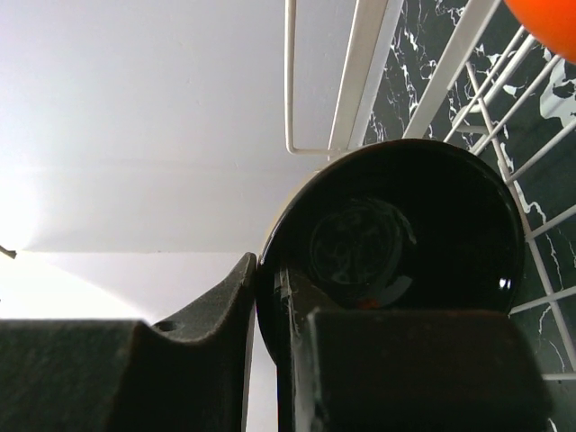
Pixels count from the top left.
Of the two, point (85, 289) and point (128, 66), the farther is point (85, 289).
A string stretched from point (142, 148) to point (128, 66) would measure 7.4 inches.
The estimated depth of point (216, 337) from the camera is 2.4 inches.
